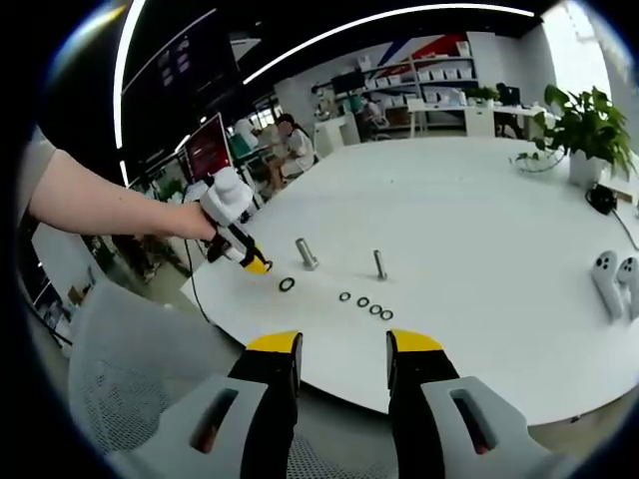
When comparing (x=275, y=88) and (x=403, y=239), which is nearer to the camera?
(x=403, y=239)

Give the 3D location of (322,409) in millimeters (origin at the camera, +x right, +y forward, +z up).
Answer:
(-15, 199, -211)

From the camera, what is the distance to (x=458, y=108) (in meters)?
2.038

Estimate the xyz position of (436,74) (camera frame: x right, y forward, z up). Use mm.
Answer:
(2323, 3289, 3787)

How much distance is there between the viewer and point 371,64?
3917 mm

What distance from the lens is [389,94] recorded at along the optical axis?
13.881 feet

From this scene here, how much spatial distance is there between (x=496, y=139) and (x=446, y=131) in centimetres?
381.3

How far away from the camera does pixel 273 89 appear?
14.637 ft

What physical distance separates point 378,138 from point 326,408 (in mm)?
4616

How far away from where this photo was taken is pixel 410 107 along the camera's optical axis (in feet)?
7.499

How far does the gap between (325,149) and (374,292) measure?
348.8 centimetres

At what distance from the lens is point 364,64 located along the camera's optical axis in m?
3.967

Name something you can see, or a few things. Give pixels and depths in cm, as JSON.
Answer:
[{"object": "big stud", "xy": [307, 253], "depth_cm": 40.4}, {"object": "loose washer", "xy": [287, 284], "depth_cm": 40.4}]

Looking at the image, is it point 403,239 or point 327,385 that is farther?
point 403,239

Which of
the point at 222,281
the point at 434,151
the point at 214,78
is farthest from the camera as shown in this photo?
the point at 214,78

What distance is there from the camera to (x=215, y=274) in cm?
51.4

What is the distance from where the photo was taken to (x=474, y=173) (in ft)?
1.763

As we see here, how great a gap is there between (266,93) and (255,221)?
18.313 feet
